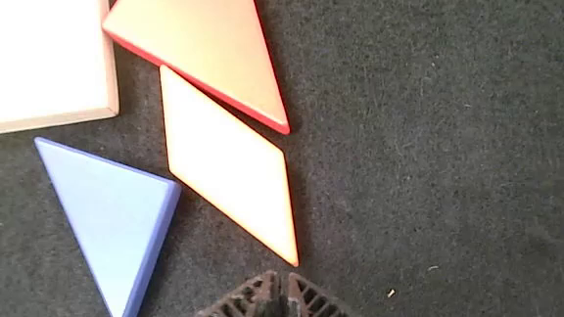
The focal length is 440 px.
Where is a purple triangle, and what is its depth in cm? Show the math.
Location: (115, 216)
Opposite edges: (75, 237), (180, 191)
Apparent size = sqrt((180 - 75)**2 + (237 - 191)**2) = 115 px
Physical size ~ 3.3 cm
Depth = focal length * physical size / apparent size = 440 * 3.3 / 115 = 12.6 cm
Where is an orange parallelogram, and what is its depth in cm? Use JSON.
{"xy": [226, 164], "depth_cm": 13.1}
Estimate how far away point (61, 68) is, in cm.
14.0
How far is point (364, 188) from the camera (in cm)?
13.7
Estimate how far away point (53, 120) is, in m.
0.140
